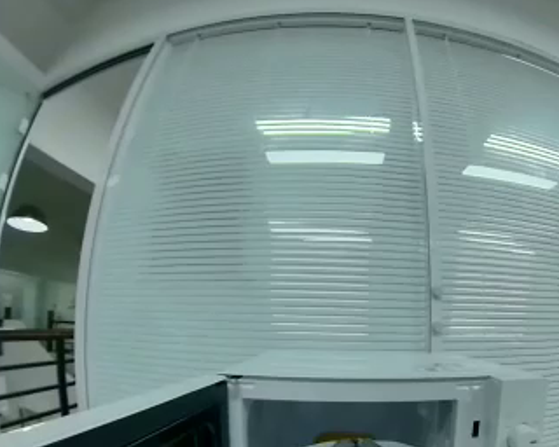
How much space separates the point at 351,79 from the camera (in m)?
0.960

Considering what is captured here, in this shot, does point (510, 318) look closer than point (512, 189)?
Yes

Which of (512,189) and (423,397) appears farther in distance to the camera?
(512,189)

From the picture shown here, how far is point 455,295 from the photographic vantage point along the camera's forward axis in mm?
582

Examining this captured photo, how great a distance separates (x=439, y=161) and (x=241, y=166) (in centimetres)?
61.6

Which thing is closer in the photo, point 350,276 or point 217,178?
point 350,276

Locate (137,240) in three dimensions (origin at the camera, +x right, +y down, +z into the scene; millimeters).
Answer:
(-468, 34, 880)

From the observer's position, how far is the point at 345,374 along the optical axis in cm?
28.6

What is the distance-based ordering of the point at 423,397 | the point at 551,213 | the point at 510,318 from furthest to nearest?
the point at 551,213
the point at 510,318
the point at 423,397

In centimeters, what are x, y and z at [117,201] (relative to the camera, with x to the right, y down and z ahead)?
(-57.7, -10.2, 96.1)

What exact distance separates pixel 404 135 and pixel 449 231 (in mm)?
355

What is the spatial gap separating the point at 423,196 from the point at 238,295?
60.8 cm

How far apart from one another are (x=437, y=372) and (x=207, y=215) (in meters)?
0.759

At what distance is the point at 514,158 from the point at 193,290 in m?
1.130

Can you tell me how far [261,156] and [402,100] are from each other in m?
0.521

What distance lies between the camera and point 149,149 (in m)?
1.024

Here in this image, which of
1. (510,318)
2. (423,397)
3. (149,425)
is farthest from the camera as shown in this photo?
(510,318)

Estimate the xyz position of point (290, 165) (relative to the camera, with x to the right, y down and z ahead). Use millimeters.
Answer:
(32, -181, 856)

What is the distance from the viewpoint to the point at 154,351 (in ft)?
2.391

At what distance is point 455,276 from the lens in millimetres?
602

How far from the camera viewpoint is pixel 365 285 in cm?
65.9

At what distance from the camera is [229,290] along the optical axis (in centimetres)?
74.4

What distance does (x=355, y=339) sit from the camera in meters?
0.611
